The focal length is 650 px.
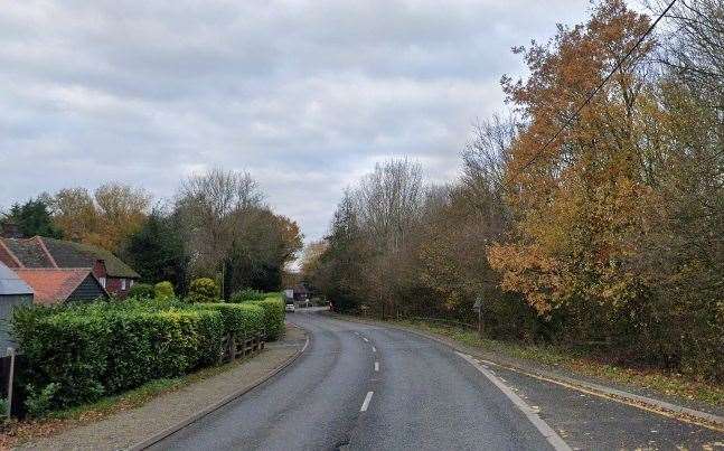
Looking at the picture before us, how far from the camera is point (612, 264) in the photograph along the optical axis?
19234 mm

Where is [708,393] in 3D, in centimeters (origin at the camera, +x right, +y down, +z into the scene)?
(743, 360, 1400)

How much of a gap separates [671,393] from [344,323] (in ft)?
150

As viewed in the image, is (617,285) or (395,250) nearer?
(617,285)

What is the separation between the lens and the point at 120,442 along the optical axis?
989cm

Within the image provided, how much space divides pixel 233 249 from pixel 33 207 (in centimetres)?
2158

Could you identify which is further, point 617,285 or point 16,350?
point 617,285

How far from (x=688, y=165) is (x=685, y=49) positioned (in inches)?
98.8

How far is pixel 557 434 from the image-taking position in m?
9.77

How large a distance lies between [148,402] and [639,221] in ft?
45.5

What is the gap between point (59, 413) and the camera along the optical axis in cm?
1202

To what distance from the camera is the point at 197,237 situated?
61.2 meters

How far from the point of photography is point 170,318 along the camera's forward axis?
57.5 ft

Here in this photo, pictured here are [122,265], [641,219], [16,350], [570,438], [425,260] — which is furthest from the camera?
[122,265]

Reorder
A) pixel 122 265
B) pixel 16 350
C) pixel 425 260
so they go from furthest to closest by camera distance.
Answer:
pixel 122 265, pixel 425 260, pixel 16 350

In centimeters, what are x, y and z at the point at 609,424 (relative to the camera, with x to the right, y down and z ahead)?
(399, 321, 1054)

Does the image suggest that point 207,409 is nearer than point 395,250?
Yes

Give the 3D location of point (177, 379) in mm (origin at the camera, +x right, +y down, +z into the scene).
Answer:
(-4969, 4156, 17578)

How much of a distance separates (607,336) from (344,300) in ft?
185

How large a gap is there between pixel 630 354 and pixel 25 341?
1777cm

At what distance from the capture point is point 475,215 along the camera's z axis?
3844 cm

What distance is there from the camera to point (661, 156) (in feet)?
61.8

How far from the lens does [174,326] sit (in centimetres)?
1761
